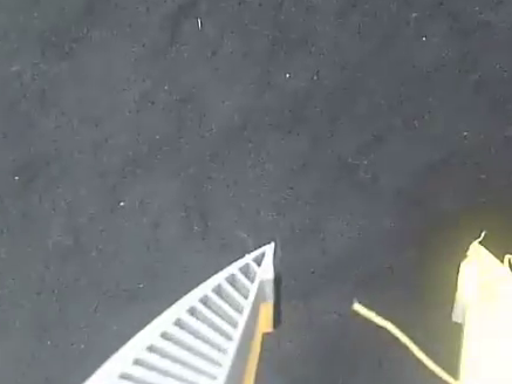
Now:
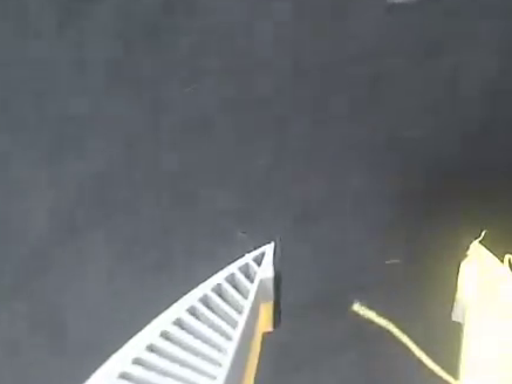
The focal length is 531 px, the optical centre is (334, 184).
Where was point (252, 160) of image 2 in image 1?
[459, 122]
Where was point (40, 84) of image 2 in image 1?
out of view
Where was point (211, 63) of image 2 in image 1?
[457, 13]
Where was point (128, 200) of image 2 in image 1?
[321, 118]
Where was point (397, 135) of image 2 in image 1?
out of view
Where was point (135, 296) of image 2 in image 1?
[292, 212]
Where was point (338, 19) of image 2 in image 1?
out of view
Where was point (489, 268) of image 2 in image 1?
on the gripper
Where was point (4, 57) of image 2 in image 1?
out of view
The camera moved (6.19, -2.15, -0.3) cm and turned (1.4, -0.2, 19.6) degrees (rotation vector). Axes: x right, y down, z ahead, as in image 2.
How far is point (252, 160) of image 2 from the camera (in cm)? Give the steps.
In image 1: (459, 122)
Lens distortion: small
With the camera's turn undone = (459, 122) rotated by (-1.4, 0.2, -19.6) degrees = (435, 96)
Parallax in x = 435 − 252 = 183 px
Pixels from centre = 435 − 334 = 101 px
Depth = (focal length × move right − pixels from centre × move ahead) / parallax = (531 × 6.19 − 101 × (-0.3)) / 183 = (3286.89 − (-30.3)) / 183 = 3317.19 / 183 = 18.1 cm
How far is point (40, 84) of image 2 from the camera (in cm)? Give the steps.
In image 1: out of view, so can't triangulate
Depth ≈ 18.6 cm
